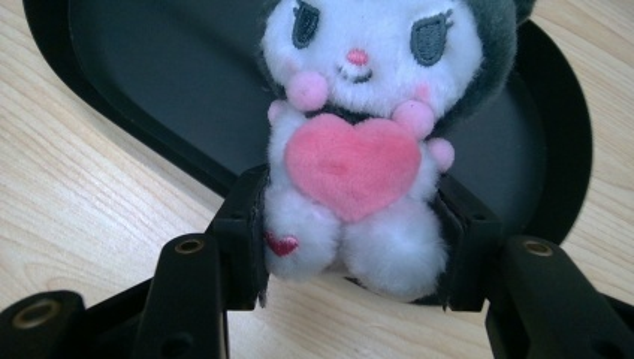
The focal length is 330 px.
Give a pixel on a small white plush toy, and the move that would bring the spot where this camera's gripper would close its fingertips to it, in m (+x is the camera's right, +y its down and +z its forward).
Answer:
(352, 150), offset (-0.002, -0.012, -0.048)

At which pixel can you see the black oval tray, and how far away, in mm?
[135,83], 180 mm

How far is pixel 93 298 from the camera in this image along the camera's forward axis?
172mm

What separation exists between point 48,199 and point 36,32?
85mm

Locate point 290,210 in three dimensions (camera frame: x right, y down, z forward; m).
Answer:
(-0.006, 0.007, 0.072)

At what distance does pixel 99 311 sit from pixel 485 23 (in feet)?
0.313

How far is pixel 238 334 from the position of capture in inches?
6.81

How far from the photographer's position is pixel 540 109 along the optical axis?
0.182m

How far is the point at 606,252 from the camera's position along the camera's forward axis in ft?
0.603

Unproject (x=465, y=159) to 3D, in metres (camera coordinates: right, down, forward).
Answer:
(0.084, -0.011, 0.182)

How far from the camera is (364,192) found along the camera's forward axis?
0.212ft

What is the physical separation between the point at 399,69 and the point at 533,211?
159mm

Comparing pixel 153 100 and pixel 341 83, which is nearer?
pixel 341 83

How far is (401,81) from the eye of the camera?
0.068 metres

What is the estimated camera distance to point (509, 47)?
0.068 metres

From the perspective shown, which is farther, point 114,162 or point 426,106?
point 114,162

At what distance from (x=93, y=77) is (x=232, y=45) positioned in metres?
0.079

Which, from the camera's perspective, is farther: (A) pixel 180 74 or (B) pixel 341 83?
(A) pixel 180 74

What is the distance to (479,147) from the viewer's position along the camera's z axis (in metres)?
0.183
